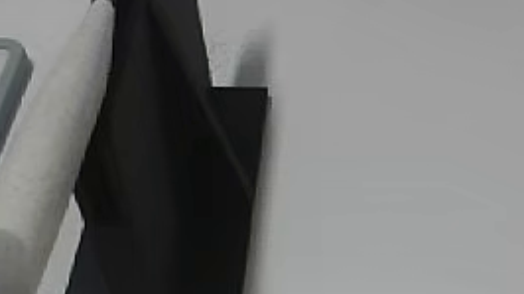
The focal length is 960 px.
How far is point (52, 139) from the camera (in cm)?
28.2
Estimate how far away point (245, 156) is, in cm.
47.1
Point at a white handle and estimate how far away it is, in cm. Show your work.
Position in the image: (30, 194)
Edge pixels: (9, 153), (75, 177)
Apparent size = √((75 − 9)² + (177 − 153)²) = 70 px
Actual size ≈ 2.0 cm
Distance = focal length × actual size / apparent size = 960 × 2.0 / 70 = 27.4 cm
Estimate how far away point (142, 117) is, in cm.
36.0
